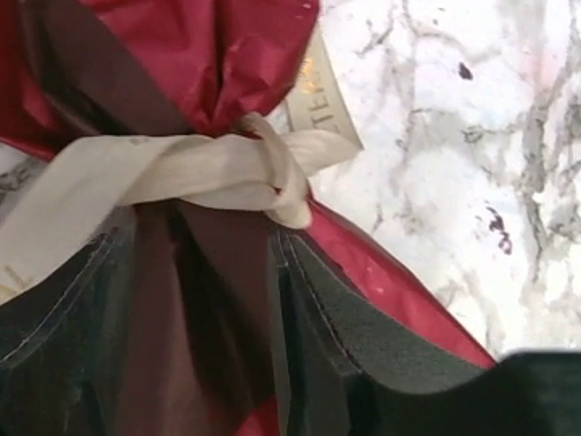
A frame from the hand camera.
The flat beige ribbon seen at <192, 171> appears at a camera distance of 197 millimetres.
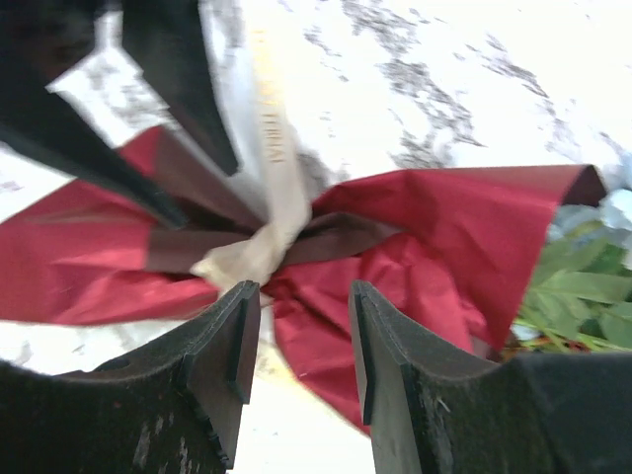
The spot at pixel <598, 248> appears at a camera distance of 199 millimetres.
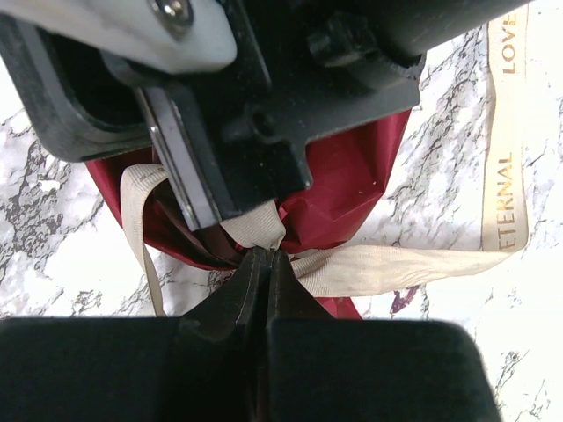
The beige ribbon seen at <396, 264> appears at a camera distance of 179 millimetres.
